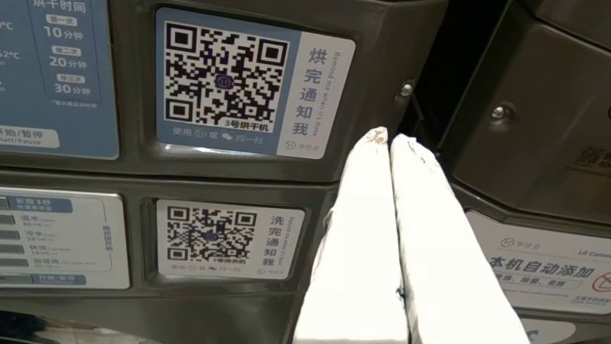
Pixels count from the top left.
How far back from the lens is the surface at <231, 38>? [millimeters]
I'd estimate 253 millimeters.
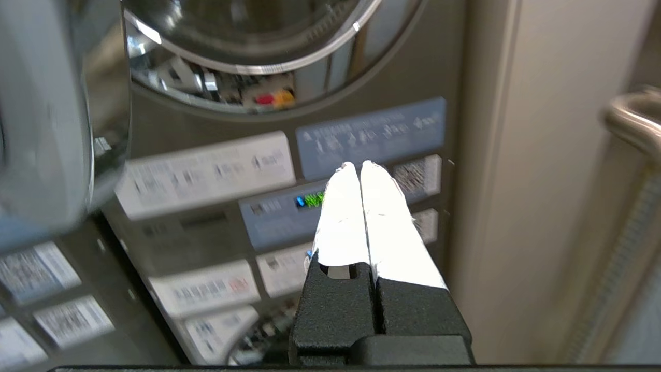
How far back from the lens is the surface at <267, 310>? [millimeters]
I'd estimate 737 millimeters.
